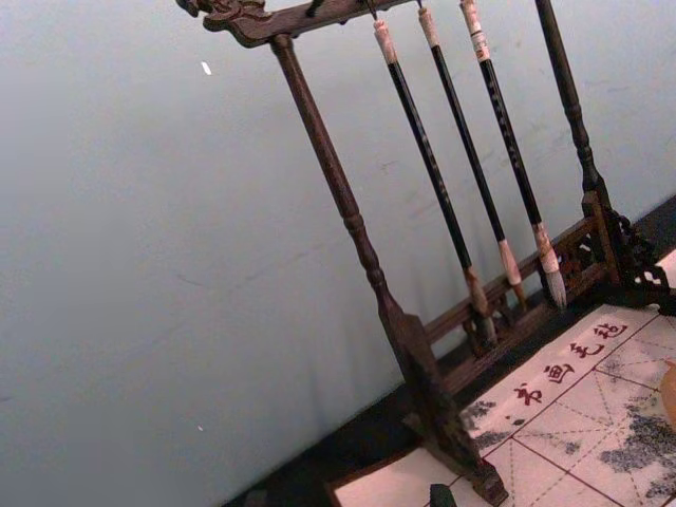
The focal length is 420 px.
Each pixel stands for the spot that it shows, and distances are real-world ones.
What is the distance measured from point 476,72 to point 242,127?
0.793ft

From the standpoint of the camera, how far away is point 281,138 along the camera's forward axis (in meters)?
0.364

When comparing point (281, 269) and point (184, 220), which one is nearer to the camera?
point (184, 220)

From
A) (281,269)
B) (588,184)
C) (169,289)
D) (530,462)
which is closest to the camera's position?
(530,462)

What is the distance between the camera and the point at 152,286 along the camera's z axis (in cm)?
35.2

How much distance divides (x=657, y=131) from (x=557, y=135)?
0.165 meters

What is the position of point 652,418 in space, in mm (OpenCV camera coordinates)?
(173, 95, 228)

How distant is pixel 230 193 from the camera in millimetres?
359

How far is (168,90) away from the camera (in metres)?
0.327

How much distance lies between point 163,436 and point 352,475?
196 millimetres

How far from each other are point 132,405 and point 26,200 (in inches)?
7.52

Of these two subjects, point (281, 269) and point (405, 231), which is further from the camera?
point (405, 231)

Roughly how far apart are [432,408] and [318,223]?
0.663 ft

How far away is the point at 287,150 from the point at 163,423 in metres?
0.272

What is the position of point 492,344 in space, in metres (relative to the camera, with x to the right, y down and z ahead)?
(0.104, 0.067, 0.283)

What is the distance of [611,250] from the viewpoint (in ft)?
1.089

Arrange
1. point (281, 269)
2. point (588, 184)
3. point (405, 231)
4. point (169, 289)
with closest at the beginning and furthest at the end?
1. point (588, 184)
2. point (169, 289)
3. point (281, 269)
4. point (405, 231)

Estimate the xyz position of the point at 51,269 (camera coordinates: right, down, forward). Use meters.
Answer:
(-0.226, 0.018, 0.324)

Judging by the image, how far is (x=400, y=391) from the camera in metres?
0.343

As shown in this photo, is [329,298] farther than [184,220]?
Yes

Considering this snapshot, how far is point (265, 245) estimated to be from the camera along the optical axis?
1.242 feet

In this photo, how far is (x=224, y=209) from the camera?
0.360m

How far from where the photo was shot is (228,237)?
1.201 feet
